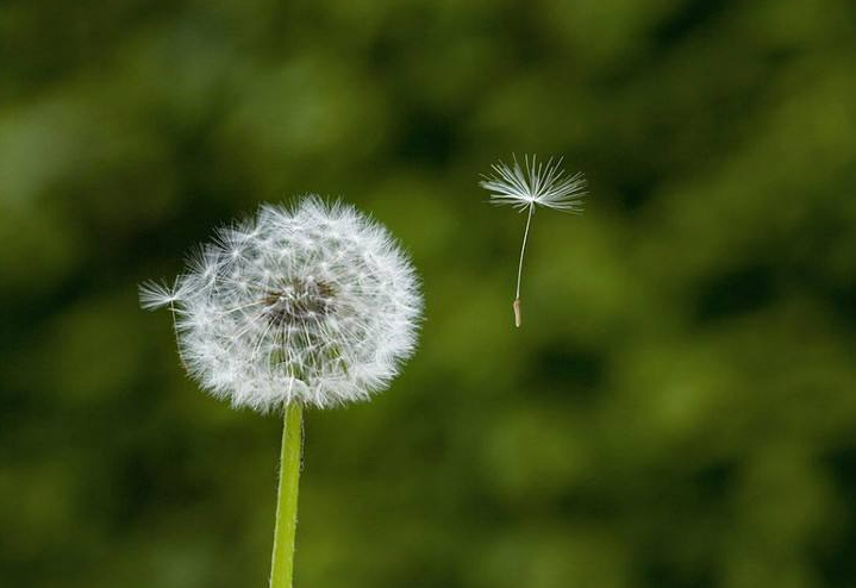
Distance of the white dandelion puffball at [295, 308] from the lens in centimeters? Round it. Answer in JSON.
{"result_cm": 30}
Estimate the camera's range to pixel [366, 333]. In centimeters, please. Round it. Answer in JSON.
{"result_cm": 32}
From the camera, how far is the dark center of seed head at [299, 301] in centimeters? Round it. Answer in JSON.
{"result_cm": 30}
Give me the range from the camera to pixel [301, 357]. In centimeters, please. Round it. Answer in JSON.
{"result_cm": 29}
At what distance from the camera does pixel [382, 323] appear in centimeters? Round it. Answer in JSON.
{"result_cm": 32}
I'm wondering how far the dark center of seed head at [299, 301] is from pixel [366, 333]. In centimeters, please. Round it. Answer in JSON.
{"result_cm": 2}
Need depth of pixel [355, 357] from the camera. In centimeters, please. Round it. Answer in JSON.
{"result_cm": 31}
